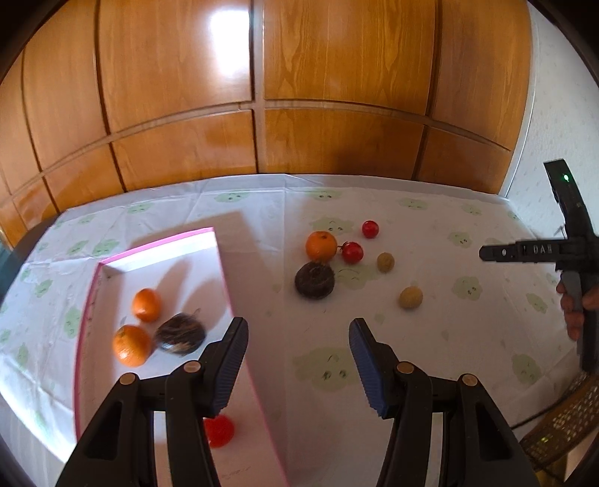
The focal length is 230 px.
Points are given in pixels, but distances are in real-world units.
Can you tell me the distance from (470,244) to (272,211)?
357mm

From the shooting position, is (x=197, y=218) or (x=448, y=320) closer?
(x=448, y=320)

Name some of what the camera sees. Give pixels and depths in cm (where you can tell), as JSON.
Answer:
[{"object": "pink-rimmed white box", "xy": [221, 262]}, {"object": "red fruit", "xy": [220, 431], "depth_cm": 12.5}, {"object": "dark brown fruit", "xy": [181, 333], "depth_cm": 17.1}]

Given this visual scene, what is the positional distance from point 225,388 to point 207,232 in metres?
0.236

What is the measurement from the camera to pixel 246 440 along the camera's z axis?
5.37 inches

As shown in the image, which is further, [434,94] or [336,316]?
[434,94]

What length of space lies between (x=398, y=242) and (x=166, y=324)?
317mm

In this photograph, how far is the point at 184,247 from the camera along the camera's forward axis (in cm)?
27.6

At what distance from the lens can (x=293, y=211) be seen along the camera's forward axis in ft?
1.200

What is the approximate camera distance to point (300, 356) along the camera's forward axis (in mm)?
199

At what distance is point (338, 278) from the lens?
271 millimetres

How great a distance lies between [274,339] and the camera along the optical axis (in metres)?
0.210

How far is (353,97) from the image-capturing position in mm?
372

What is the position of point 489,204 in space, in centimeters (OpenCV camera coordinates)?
(52.5, -15.3, 45.1)

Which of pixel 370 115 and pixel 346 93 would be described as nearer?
pixel 346 93

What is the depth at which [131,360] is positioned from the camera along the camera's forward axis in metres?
0.155

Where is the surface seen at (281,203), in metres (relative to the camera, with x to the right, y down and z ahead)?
(-0.028, -0.096, 0.380)

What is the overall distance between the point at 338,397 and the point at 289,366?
0.053 metres
